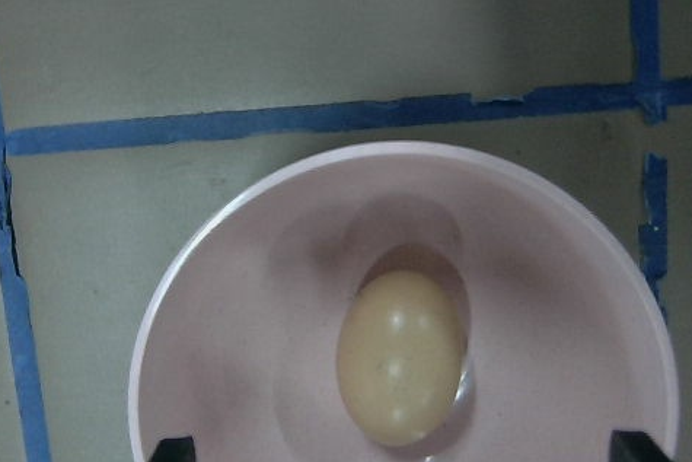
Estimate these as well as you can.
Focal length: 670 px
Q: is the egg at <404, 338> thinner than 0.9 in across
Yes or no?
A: no
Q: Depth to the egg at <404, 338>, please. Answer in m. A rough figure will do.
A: Depth: 0.22 m.
